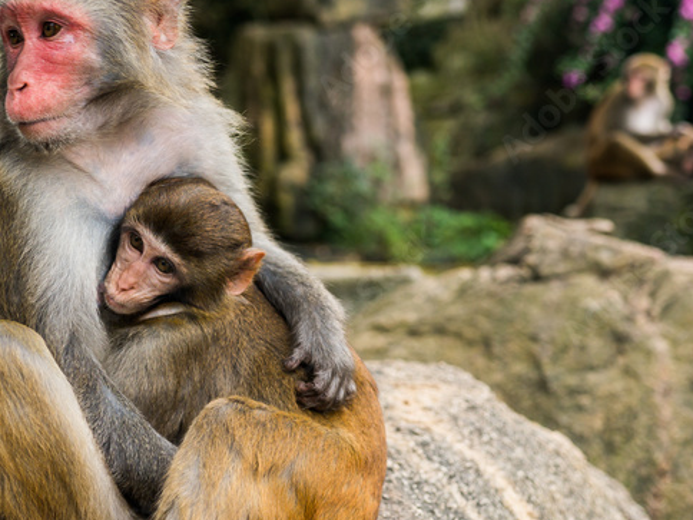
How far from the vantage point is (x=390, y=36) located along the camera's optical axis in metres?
13.0

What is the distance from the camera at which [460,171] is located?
14.1 metres

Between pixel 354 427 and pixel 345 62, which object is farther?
pixel 345 62

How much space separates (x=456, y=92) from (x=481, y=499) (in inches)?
489

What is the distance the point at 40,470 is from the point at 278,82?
10.2 metres

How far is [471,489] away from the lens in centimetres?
303

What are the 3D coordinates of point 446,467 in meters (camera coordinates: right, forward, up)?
(0.31, 3.07, -0.64)

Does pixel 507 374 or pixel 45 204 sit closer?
pixel 45 204

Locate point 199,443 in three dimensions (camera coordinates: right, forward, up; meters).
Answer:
(-0.30, 2.10, -0.38)

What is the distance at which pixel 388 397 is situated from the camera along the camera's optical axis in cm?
353

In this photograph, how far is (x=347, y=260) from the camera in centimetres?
1115

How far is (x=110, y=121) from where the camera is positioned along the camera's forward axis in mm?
2531

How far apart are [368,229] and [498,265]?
18.7 ft

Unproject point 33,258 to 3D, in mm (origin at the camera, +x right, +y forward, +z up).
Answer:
(-684, 2351, 0)

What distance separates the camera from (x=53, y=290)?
2.33 meters

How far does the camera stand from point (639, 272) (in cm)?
519

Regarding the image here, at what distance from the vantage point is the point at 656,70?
9.98 metres

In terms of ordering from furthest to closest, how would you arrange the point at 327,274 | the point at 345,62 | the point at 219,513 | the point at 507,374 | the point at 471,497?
the point at 345,62
the point at 327,274
the point at 507,374
the point at 471,497
the point at 219,513

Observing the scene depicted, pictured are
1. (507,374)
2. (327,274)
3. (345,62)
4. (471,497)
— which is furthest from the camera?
(345,62)

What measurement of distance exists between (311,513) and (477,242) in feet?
31.6

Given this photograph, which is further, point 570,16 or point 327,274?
point 570,16

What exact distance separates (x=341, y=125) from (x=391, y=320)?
21.8 ft

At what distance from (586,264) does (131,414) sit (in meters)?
3.54
